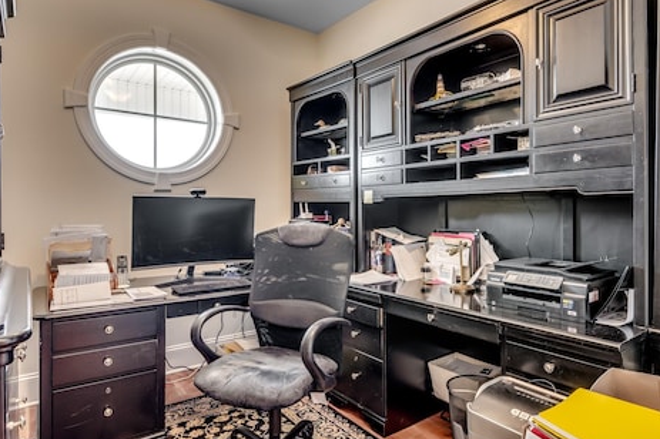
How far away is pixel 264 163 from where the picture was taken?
144 inches

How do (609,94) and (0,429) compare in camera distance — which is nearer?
(0,429)

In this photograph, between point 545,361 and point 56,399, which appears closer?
point 545,361

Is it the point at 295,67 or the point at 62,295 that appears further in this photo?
the point at 295,67

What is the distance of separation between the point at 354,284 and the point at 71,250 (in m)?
1.60

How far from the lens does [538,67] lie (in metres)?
1.94

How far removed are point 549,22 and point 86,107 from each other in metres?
2.78

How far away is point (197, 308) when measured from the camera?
267 cm

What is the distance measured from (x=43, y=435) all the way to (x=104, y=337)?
0.46 m

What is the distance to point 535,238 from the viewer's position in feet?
7.71

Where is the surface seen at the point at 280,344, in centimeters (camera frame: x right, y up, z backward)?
(-25, -63, -229)

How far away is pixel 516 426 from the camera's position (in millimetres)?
1428

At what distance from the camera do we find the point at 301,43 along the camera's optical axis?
389 centimetres

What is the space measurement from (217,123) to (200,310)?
1521 millimetres

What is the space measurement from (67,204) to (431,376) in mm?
2478

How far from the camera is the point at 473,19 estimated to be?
7.25 ft

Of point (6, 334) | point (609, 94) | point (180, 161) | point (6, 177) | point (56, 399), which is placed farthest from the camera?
point (180, 161)

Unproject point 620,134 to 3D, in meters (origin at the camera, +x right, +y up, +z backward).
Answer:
(1.14, 0.33, -1.65)

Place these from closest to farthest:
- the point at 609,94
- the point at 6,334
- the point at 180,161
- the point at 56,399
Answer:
the point at 6,334 < the point at 609,94 < the point at 56,399 < the point at 180,161

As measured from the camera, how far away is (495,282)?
6.65ft

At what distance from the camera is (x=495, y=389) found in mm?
1668

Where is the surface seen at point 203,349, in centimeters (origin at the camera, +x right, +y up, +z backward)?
(-57, -59, -206)

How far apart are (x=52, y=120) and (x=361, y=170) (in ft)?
6.55
